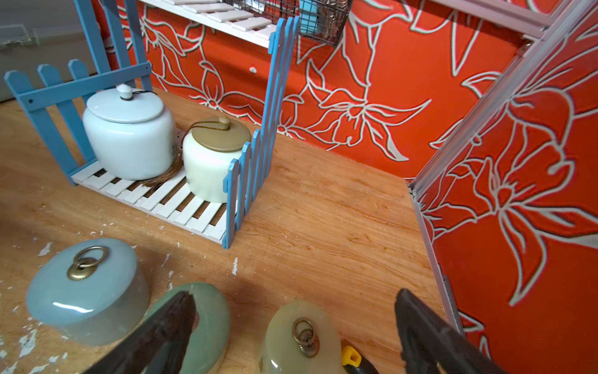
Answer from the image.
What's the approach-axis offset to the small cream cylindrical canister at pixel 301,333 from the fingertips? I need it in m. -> 0.066 m
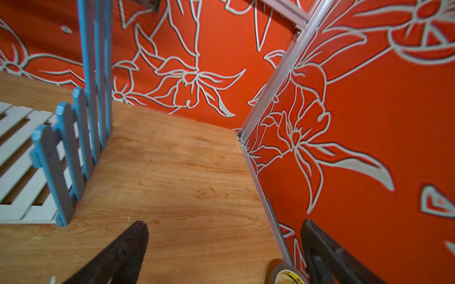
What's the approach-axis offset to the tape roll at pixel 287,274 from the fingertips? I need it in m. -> 0.108 m
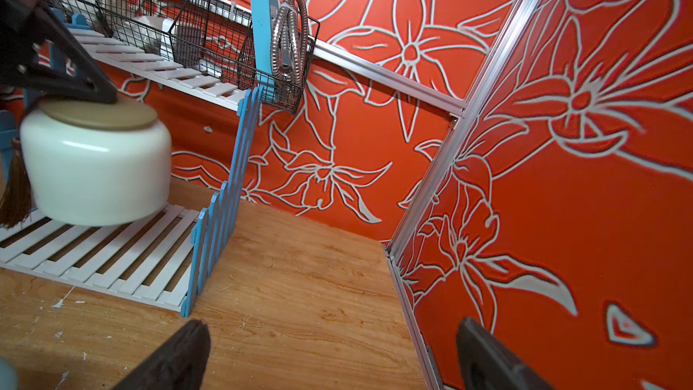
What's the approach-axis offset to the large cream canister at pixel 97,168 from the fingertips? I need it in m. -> 0.185 m
